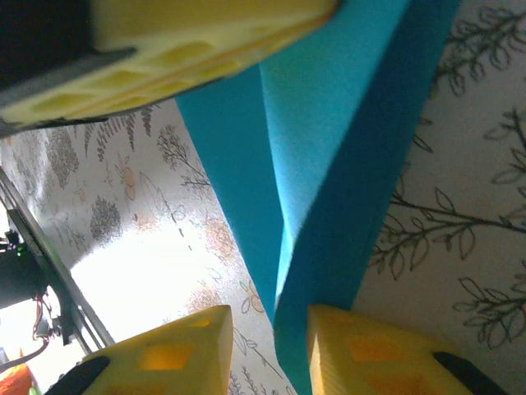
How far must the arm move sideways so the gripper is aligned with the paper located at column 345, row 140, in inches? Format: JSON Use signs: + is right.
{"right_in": 0.7}
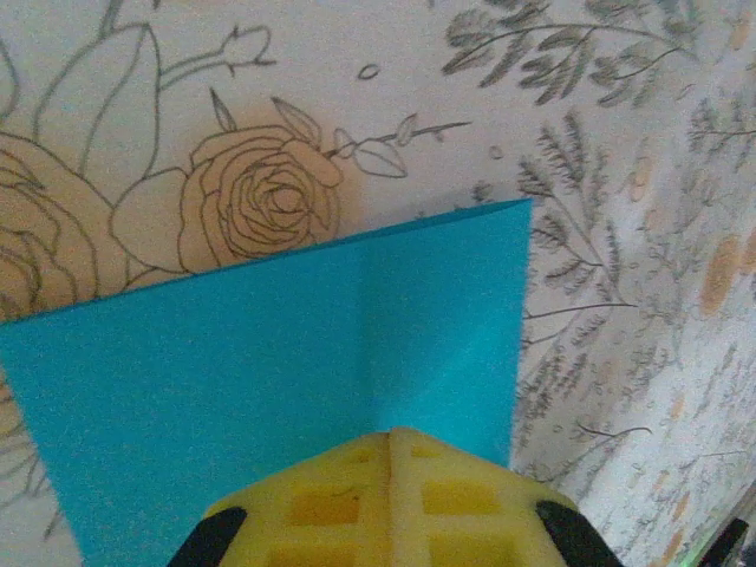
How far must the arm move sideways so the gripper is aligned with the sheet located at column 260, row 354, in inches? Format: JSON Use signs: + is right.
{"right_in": -0.8}
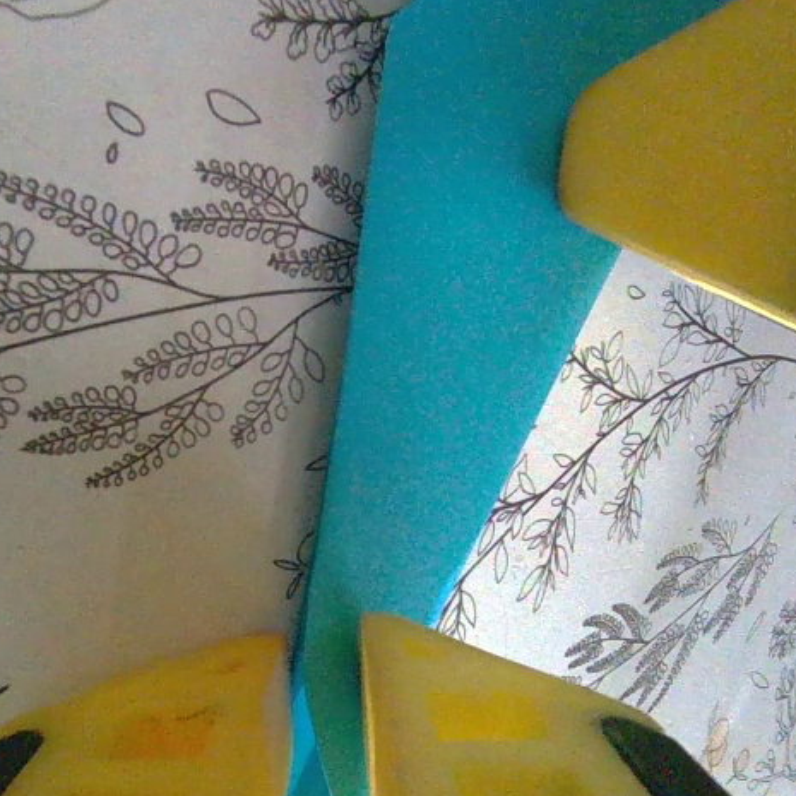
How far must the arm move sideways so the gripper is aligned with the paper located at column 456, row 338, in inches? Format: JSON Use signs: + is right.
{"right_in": 0.8}
